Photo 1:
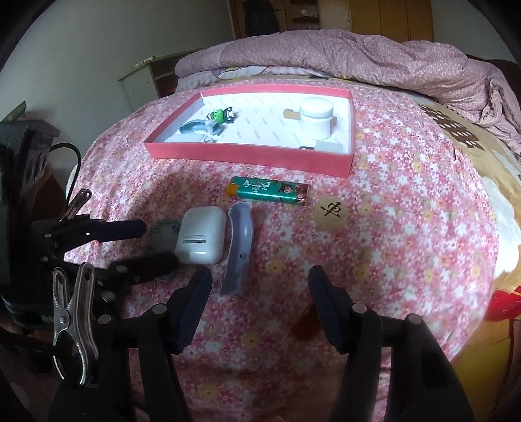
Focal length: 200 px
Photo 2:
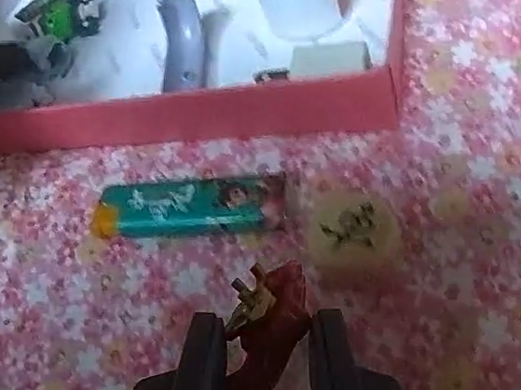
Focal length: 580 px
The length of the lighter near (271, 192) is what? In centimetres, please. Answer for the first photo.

7.8 cm

